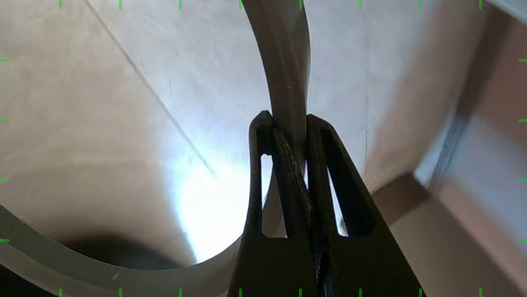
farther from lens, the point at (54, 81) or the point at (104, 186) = point at (104, 186)
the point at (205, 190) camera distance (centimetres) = 63.6
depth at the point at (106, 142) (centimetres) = 45.9
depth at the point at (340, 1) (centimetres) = 47.3
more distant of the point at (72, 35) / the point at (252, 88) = point at (252, 88)
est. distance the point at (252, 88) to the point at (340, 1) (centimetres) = 16.8
